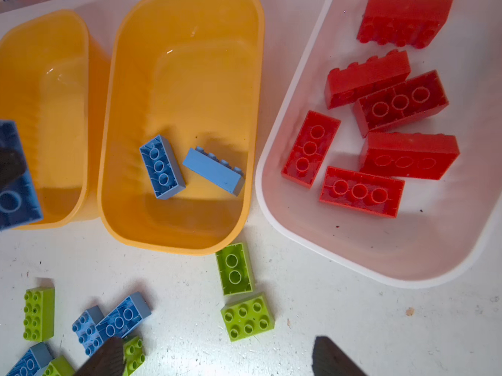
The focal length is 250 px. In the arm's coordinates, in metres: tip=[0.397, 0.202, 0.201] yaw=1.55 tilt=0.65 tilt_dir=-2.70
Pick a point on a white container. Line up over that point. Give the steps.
White container: at (374, 249)
Spot straight below the gripper: (267, 275)
Error right in the picture ~ 0.103 m
Error up in the picture ~ 0.029 m
Picture right, in the arm's axes = (cos(yaw), sin(yaw)) = (cos(1.55), sin(1.55)) = (0.021, 1.000)
Picture up, in the arm's axes = (-sin(yaw), cos(yaw)) = (-1.000, 0.021)
Move = error right * picture right + error up * picture up = 0.103 * (0.021, 1.000) + 0.029 * (-1.000, 0.021) = (-0.027, 0.104) m
New position = tip + move = (0.397, 0.202) + (-0.027, 0.104) = (0.370, 0.306) m
Distance to move = sqrt((-0.027)**2 + 0.104**2) = 0.107 m
Lined up already (within 0.02 m)? 0.107 >= 0.02, so no
